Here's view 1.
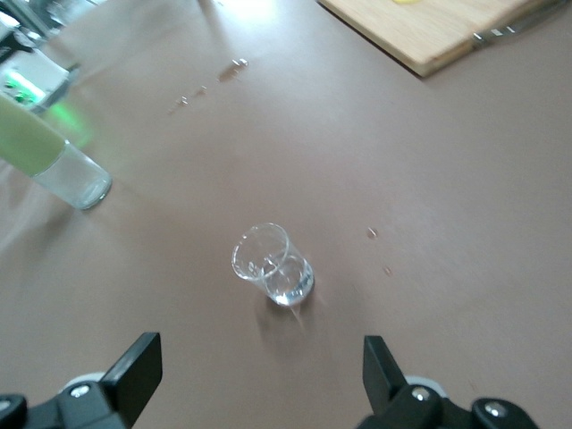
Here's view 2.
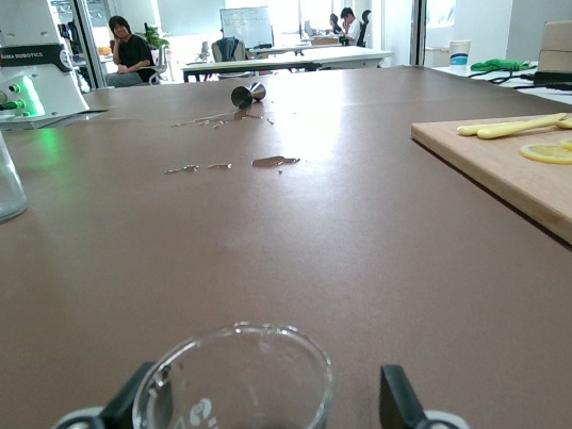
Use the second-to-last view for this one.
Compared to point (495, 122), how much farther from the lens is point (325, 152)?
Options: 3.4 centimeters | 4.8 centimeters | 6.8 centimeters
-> 6.8 centimeters
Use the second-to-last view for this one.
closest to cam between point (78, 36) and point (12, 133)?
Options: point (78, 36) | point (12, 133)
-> point (12, 133)
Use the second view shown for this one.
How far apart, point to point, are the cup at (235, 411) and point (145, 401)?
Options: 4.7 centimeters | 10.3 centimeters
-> 4.7 centimeters
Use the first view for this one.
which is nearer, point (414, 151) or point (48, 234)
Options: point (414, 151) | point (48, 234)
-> point (414, 151)
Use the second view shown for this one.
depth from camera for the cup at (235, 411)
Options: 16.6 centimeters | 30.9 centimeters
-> 16.6 centimeters
